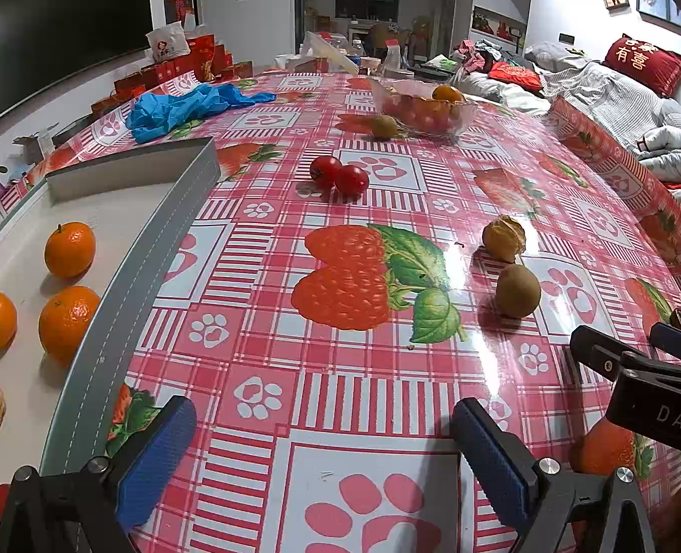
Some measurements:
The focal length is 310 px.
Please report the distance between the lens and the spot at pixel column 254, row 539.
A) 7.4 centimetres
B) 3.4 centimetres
A)
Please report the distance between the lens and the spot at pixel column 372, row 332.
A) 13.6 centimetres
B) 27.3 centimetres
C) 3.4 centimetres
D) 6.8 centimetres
A)
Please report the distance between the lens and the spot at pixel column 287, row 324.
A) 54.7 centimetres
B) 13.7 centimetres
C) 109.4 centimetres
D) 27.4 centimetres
B)
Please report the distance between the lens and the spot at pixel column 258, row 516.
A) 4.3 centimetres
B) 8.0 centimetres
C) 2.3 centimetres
B)
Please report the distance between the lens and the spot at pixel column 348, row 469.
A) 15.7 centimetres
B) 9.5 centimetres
B)
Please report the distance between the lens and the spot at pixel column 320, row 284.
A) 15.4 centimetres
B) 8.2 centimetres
A)
